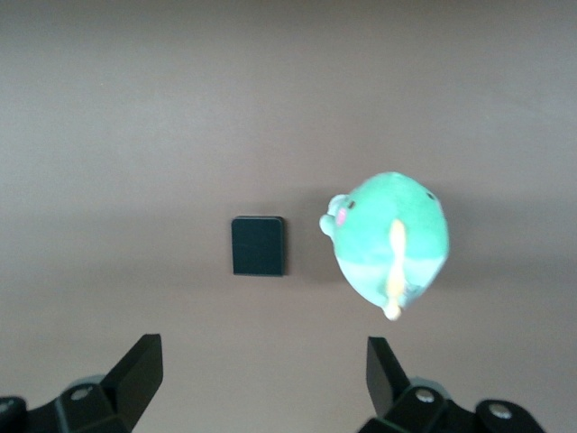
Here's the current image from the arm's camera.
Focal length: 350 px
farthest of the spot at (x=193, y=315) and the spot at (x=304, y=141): spot at (x=193, y=315)
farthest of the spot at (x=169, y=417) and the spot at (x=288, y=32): spot at (x=169, y=417)
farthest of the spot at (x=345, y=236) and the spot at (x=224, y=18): spot at (x=224, y=18)
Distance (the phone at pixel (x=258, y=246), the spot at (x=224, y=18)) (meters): 0.303
